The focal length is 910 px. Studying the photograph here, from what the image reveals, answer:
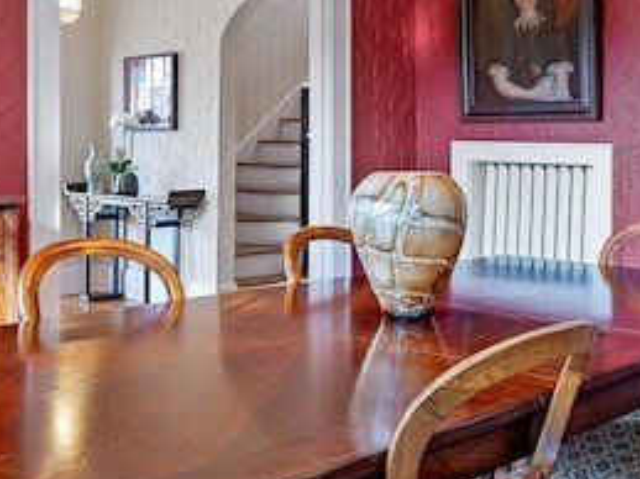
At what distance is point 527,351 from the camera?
3.88 feet

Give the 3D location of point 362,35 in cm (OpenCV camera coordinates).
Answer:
(22, -106, 462)

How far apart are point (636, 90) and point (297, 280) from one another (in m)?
2.39

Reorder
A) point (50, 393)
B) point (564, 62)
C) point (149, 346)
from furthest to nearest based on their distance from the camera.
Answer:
point (564, 62) → point (149, 346) → point (50, 393)

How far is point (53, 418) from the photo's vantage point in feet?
4.34

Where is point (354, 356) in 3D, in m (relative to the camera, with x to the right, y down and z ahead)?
(0.06, 0.21, 1.67)

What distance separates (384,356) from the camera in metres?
1.67

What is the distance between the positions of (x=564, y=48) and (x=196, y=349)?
312 cm

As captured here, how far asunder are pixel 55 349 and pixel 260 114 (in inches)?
221

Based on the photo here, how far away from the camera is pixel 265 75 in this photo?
718cm

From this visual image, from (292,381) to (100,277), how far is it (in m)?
5.88

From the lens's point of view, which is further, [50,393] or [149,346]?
[149,346]

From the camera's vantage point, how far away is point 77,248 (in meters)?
2.17

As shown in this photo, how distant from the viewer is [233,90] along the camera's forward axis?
6.42 metres

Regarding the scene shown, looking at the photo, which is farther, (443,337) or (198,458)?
(443,337)

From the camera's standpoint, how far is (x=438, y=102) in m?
4.84

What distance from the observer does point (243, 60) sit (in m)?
6.94

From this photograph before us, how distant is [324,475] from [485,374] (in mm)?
230

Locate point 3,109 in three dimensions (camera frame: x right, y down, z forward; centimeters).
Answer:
(-115, -48, 327)

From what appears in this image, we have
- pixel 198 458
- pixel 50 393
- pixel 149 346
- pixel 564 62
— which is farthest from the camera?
pixel 564 62

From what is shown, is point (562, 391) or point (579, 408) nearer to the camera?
point (562, 391)

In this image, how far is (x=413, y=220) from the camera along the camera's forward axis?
185 centimetres

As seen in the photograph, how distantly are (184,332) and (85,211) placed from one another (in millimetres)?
5095
